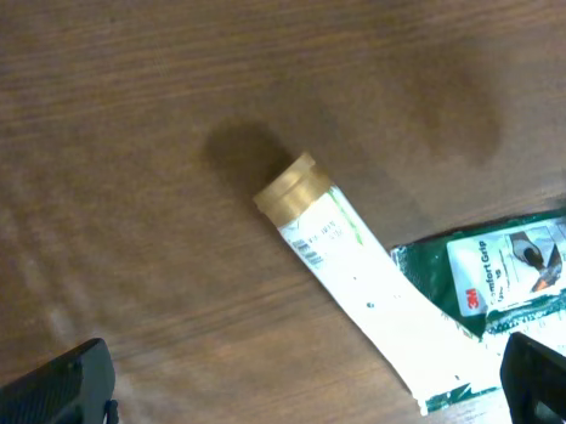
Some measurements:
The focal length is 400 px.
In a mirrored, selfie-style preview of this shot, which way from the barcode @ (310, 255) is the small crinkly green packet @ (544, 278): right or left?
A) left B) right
A
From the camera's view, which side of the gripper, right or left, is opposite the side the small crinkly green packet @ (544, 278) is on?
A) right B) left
B
